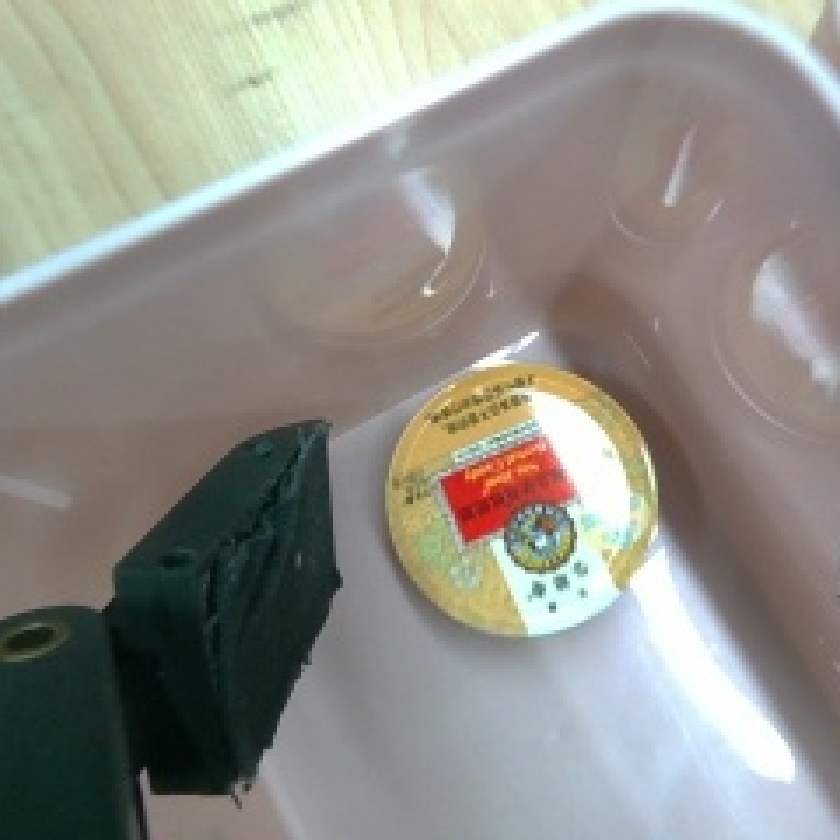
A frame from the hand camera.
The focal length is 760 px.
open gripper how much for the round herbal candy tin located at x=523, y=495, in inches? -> 3 in
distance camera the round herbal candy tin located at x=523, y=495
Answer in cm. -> 19 cm
